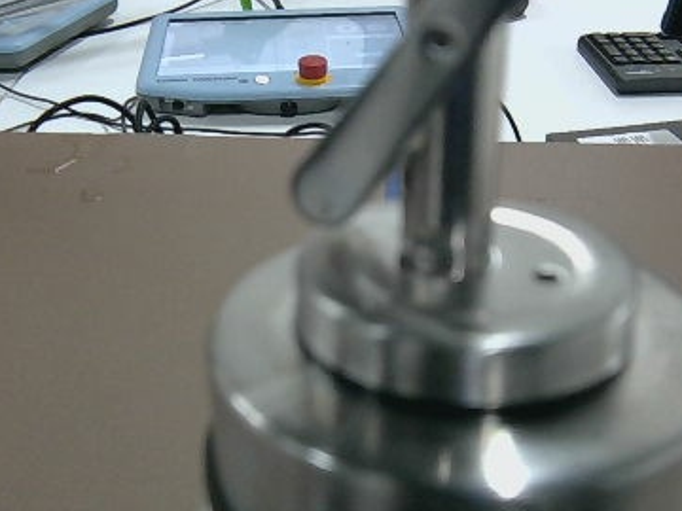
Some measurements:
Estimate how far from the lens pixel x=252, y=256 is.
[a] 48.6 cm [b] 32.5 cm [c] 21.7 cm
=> [a]
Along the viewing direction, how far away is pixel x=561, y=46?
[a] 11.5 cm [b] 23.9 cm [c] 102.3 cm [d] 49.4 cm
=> [c]
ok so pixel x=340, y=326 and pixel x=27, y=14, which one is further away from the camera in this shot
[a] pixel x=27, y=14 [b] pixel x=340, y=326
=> [a]
